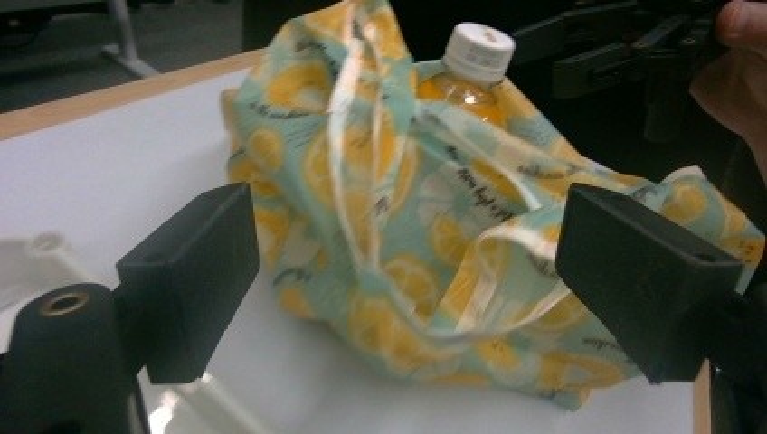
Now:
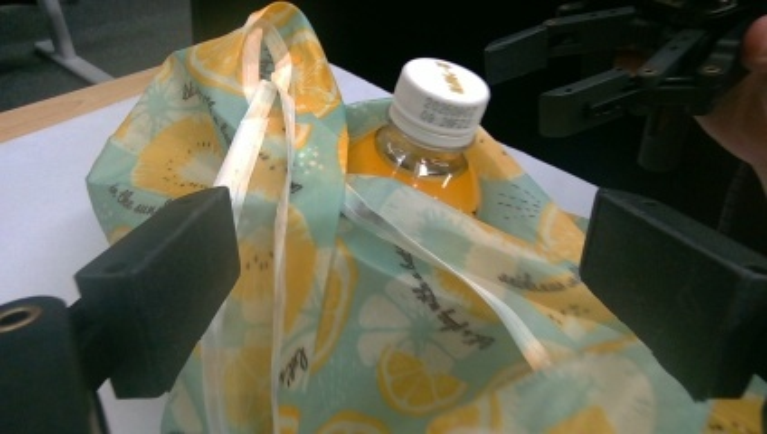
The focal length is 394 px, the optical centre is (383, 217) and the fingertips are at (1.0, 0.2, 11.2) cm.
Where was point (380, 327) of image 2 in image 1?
[433, 198]
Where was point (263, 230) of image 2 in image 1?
[363, 121]
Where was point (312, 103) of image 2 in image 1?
[391, 52]
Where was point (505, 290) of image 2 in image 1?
[522, 176]
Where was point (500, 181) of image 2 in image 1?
[521, 119]
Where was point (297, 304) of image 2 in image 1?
[382, 173]
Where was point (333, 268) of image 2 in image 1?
[406, 150]
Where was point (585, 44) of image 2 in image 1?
[595, 31]
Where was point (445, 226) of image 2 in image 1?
[481, 130]
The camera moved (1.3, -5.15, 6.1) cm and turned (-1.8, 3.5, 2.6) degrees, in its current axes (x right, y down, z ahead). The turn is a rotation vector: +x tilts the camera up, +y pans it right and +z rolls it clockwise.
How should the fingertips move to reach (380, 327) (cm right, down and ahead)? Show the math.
Same point in image 1: (433, 198)
Lens distortion: small
Corrected for the turn = (433, 198) rotated by (1.8, -3.5, -2.6) degrees = (408, 184)
Disparity in y = 184 - 327 = -143 px
Pixels from centre = 184 - 217 = -33 px
Depth = (focal length * move down - pixels from centre * move ahead) / disparity = (394 * (-5.15) - (-33) * 6.1) / (-143) = (-2029.1 - (-201.3)) / (-143) = -1827.8 / (-143) = 12.8 cm
Right of the camera = (x - centre x) * depth / focal length = (380 - 383) * 12.8 / 394 = -0.1 cm
Down from the camera = (y - centre y) * depth / focal length = (327 - 217) * 12.8 / 394 = 3.6 cm
From the fingertips = (right, down, depth) - fingertips = (-0.1, 3.6, 12.8) - (1.0, 0.2, 11.2) = (-1.1, 3.4, 1.6) cm
Would closing now pinch that exact spot? no
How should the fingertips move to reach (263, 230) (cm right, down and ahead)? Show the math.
Same point in image 1: (363, 121)
Lens distortion: small
Corrected for the turn = (363, 121) rotated by (1.8, -3.5, -2.6) degrees = (334, 109)
Disparity in y = 109 - 230 = -121 px
Pixels from centre = 109 - 217 = -108 px
Depth = (focal length * move down - pixels from centre * move ahead) / disparity = (394 * (-5.15) - (-108) * 6.1) / (-121) = (-2029.1 - (-658.8)) / (-121) = -1370.3 / (-121) = 11.3 cm
Right of the camera = (x - centre x) * depth / focal length = (263 - 383) * 11.3 / 394 = -3.4 cm
Down from the camera = (y - centre y) * depth / focal length = (230 - 217) * 11.3 / 394 = 0.4 cm
From the fingertips = (right, down, depth) - fingertips = (-3.4, 0.4, 11.3) - (1.0, 0.2, 11.2) = (-4.4, 0.2, 0.1) cm
Would closing now pinch that exact spot? maybe
